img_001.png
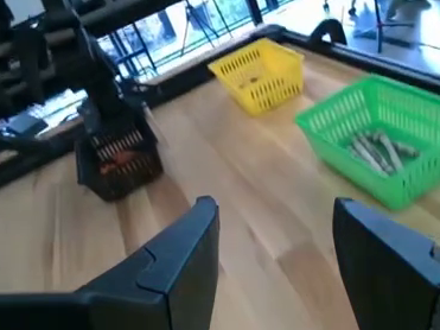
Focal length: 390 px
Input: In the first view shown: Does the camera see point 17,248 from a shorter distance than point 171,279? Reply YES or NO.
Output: NO
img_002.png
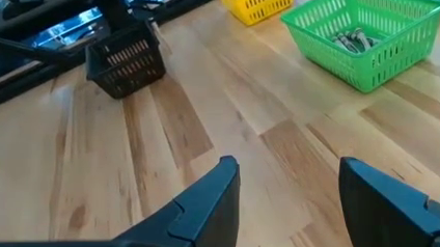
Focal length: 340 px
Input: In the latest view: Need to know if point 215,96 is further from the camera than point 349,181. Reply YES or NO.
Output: YES
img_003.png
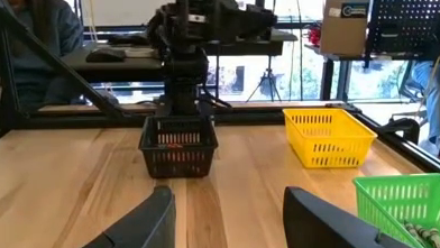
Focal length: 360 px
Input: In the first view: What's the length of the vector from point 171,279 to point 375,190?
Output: 31.6cm
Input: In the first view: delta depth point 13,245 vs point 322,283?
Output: 22.9cm
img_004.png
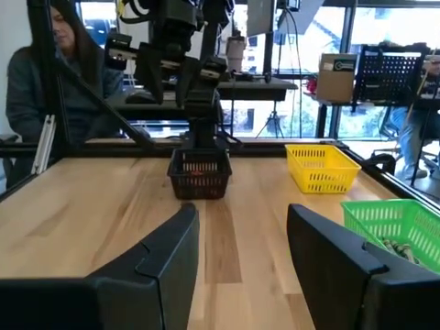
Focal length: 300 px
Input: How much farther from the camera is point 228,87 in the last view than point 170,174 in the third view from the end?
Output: 78.3cm
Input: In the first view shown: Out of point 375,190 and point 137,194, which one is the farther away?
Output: Point 137,194
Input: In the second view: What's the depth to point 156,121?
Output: 44.3cm
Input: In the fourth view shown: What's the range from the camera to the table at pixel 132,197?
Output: 54.6cm
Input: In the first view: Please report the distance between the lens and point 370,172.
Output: 31.9cm
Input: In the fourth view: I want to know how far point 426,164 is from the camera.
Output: 306.6cm
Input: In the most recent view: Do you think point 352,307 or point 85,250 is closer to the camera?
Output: Point 352,307
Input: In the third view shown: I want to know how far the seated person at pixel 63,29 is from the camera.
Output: 135.3cm
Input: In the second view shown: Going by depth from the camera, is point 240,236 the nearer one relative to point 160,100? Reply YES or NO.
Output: YES
